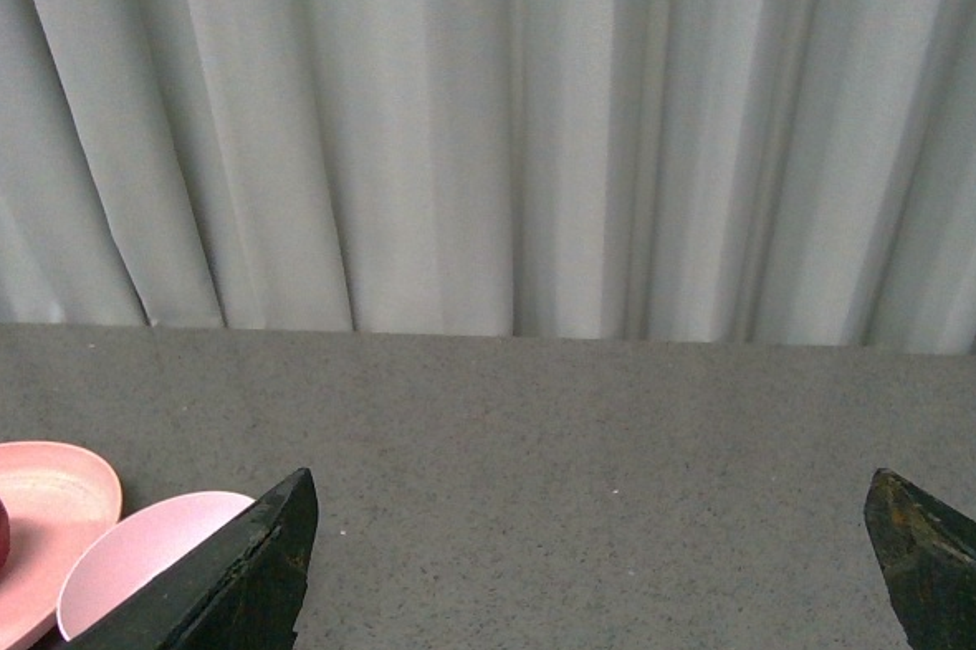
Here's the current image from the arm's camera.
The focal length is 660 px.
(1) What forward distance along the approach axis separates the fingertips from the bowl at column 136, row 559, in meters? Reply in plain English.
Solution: About 0.216 metres.
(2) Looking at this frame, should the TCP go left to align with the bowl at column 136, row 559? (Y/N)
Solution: Y.
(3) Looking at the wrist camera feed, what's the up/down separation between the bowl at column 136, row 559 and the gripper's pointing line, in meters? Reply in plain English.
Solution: 0.266 metres down.
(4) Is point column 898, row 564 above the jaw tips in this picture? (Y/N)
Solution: N.
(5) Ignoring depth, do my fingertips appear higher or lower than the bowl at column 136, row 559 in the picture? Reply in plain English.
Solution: The fingertips are higher in the picture.
